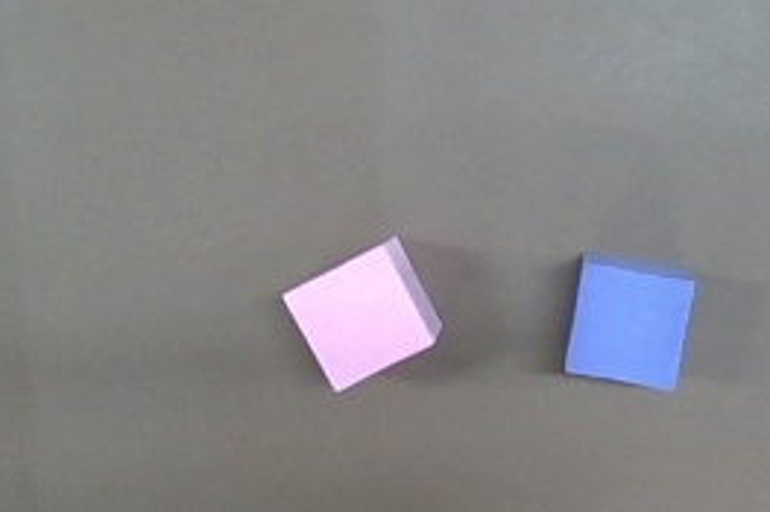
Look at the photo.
Question: Measure the width of the pink block at <364, 317> from the image. Use cm. Reply in plain English.
Answer: Probably around 6.7 cm.

